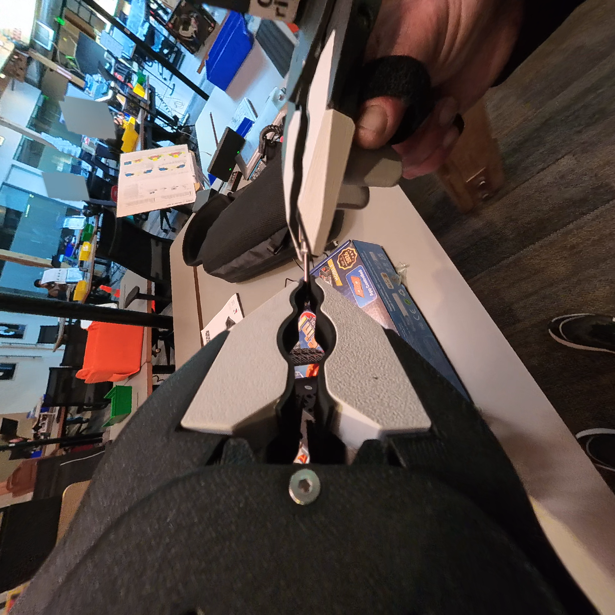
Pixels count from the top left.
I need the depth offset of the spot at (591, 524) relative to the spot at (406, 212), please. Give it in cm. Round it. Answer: -16
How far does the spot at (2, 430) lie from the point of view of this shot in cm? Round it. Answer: 386
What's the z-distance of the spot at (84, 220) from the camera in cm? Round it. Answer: 500
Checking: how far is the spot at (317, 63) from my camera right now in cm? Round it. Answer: 15
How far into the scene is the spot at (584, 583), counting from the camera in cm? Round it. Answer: 21
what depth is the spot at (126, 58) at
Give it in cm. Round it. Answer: 457
